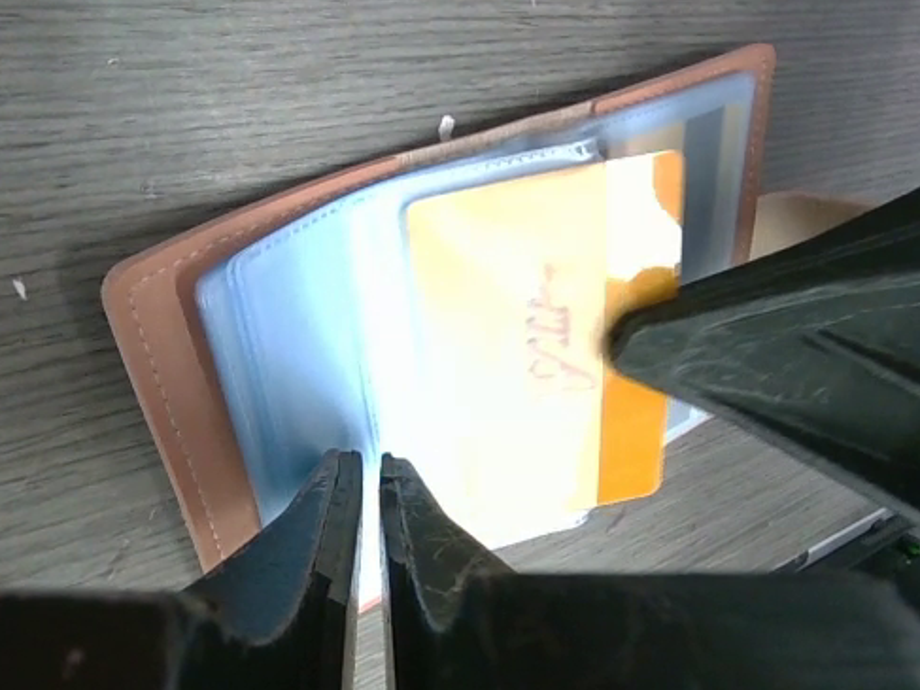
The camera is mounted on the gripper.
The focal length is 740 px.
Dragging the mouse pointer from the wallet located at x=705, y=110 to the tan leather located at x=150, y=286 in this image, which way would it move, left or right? Left.
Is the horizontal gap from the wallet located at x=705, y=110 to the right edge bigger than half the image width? No.
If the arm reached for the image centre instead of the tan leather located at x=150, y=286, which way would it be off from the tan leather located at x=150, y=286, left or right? Right.
